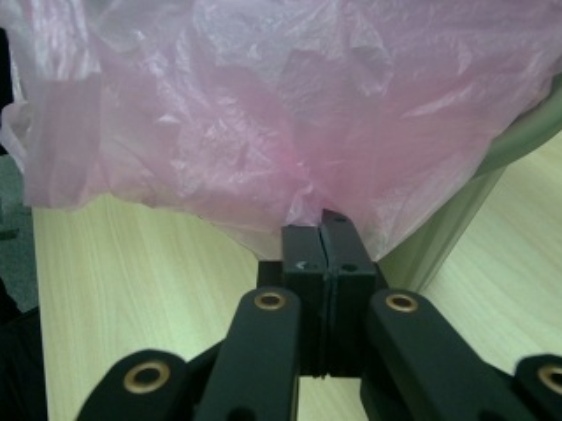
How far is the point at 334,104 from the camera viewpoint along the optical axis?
103mm

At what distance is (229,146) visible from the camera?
10.9 centimetres

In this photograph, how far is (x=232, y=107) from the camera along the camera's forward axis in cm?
10.8

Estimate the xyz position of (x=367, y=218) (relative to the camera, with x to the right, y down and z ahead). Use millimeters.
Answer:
(28, 3, 125)

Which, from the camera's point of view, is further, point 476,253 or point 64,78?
point 476,253

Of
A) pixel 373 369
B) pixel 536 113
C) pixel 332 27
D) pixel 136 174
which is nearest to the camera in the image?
pixel 373 369

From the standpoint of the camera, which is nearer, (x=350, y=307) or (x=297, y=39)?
(x=350, y=307)

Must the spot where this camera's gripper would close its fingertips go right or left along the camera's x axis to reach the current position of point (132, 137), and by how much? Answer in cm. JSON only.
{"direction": "left", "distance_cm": 5.3}

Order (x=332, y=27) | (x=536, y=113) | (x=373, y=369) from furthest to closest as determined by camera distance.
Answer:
(x=536, y=113)
(x=332, y=27)
(x=373, y=369)

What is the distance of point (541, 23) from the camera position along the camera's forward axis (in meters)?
0.11

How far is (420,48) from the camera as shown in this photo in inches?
4.06

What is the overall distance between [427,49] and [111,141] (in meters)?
0.10

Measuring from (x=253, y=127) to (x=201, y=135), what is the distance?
1.6cm

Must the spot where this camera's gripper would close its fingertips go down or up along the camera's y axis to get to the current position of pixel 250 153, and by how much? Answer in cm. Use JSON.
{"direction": "up", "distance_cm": 2.5}

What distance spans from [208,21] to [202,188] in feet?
0.15

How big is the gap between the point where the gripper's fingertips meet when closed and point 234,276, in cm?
23.3

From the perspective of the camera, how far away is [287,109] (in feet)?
0.34

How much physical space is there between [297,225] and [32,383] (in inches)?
17.63

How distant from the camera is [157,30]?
0.356 ft

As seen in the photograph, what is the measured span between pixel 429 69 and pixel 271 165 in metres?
0.05

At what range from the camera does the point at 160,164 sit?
117 millimetres

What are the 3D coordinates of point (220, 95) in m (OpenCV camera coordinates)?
(-0.017, -0.033, 0.108)

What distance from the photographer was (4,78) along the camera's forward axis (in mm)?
1029

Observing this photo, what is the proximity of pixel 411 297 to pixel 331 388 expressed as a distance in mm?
226

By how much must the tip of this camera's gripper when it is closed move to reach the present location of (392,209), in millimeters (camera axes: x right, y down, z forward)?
(29, -9, 11)

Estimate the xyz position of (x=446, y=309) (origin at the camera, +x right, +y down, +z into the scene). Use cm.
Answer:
(12.7, 7.6, 29.4)
